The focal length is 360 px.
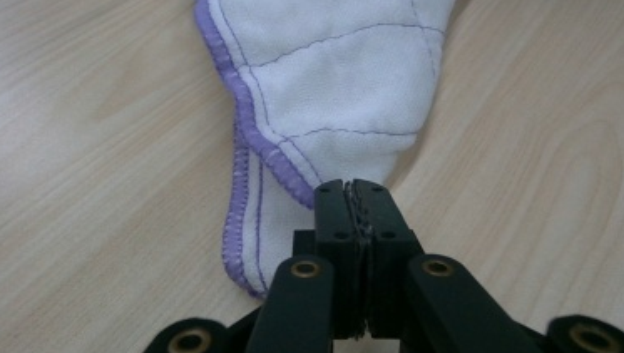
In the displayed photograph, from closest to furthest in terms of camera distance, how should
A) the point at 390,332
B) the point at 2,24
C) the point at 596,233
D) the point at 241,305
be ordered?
1. the point at 390,332
2. the point at 241,305
3. the point at 596,233
4. the point at 2,24

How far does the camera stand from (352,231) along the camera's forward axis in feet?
0.257

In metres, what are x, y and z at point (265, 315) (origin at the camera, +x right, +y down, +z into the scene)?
(-0.008, 0.022, 0.058)

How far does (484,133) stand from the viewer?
0.155 m

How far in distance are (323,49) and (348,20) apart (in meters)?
0.022

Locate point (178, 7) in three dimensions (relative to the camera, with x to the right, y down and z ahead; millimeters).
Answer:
(-76, -96, 209)

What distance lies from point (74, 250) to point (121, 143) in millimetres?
48

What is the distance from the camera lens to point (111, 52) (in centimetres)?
18.7

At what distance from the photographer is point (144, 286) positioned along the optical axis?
0.119 m

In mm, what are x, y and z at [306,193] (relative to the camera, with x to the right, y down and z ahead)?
(-1, 5, 110)

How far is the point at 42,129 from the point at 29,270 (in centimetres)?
6.6

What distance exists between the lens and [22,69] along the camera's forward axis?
0.181 meters

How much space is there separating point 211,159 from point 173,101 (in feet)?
0.132

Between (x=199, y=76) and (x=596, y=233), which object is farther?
(x=199, y=76)

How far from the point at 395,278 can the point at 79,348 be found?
9.9 cm

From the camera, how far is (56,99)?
0.169 metres

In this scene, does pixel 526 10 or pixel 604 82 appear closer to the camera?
pixel 604 82

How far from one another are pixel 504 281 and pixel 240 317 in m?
0.086

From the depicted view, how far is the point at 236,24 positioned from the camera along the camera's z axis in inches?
5.37

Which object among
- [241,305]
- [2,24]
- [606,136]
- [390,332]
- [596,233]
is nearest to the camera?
[390,332]

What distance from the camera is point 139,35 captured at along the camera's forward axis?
195 mm

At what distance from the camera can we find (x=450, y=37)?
0.627 feet

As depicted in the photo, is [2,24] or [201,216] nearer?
[201,216]
